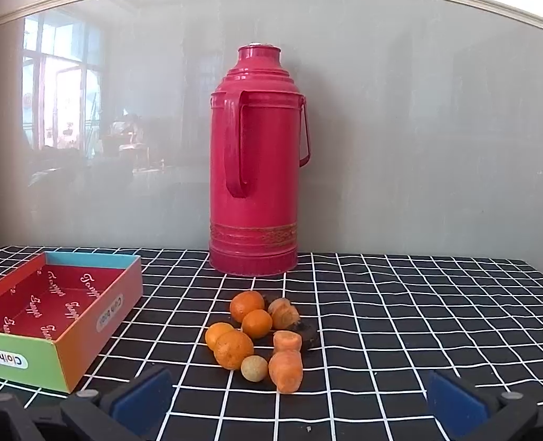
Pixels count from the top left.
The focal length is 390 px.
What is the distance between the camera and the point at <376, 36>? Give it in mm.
That's 641 millimeters.
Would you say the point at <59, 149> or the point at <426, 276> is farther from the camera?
The point at <59, 149> sits farther back.
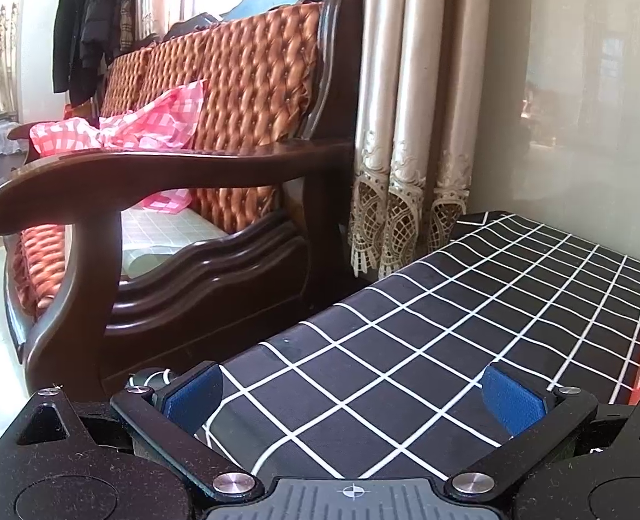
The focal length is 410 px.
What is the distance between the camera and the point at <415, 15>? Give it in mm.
That's 466 millimeters.
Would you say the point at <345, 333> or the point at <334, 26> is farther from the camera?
The point at <334, 26> sits farther back.
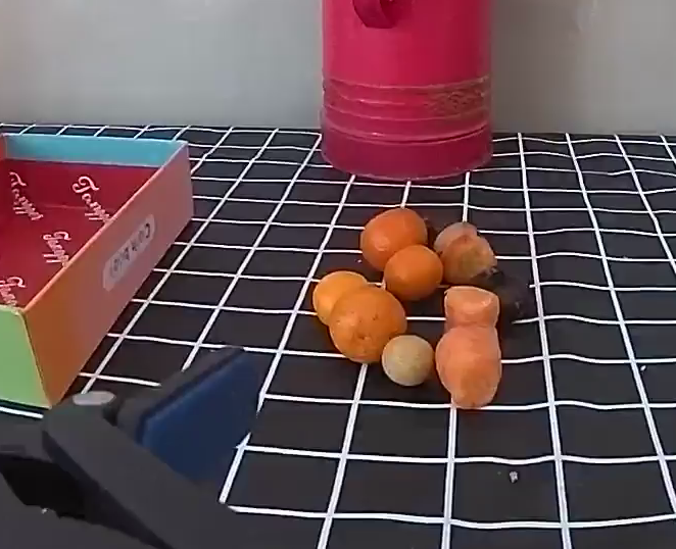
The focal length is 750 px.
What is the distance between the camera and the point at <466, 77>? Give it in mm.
That's 564 millimeters.
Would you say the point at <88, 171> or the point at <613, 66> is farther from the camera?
The point at <613, 66> sits farther back.
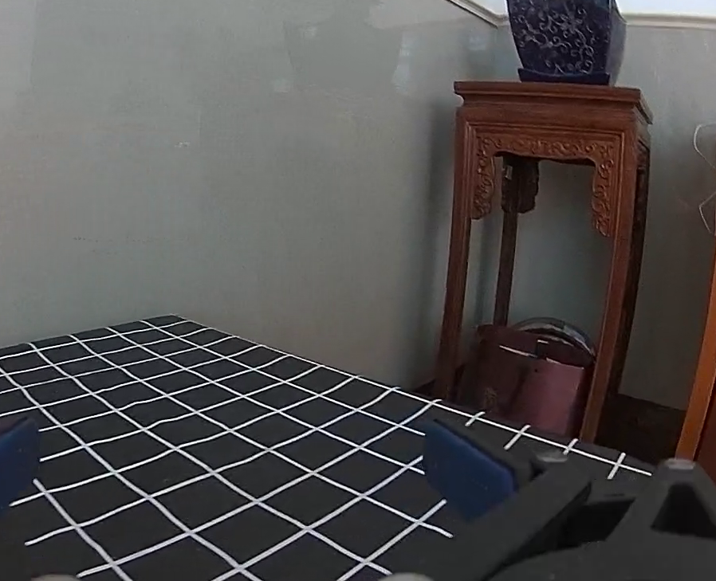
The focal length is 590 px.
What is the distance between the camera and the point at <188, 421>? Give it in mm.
That's 387 millimeters.
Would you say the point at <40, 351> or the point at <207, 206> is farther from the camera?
The point at <207, 206> sits farther back.
